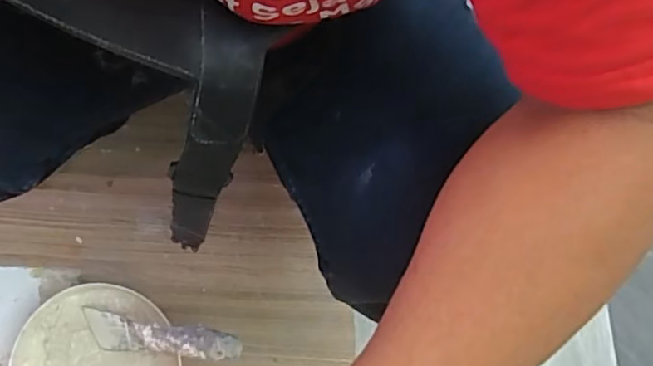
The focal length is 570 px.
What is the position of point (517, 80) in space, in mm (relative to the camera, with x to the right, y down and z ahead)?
(88, -49, 295)

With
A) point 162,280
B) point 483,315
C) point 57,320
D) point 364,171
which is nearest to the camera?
point 483,315

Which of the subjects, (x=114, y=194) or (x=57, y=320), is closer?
(x=57, y=320)

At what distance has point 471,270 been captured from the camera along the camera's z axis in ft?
0.915

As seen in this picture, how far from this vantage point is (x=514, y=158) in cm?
29.0

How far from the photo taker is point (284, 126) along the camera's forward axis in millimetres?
424

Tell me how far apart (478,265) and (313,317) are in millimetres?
444

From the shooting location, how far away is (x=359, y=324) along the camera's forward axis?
2.303ft

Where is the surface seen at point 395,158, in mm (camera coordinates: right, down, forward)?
(40, -15, 368)

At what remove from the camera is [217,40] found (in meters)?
0.320

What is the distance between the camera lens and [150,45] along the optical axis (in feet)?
0.955

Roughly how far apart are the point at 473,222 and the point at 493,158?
0.121ft

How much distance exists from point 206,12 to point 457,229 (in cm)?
17.7

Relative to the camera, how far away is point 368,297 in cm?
39.0

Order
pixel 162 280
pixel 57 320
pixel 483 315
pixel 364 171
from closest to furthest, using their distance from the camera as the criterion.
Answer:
1. pixel 483 315
2. pixel 364 171
3. pixel 57 320
4. pixel 162 280

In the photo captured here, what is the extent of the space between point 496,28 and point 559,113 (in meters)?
0.052

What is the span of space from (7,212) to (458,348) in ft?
1.942

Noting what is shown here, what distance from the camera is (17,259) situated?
2.107 feet

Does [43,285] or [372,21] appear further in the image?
[43,285]

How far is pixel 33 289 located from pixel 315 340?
34.2cm

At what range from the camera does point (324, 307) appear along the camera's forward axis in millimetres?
701

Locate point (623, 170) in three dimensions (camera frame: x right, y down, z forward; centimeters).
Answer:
(12.2, -0.5, 27.1)
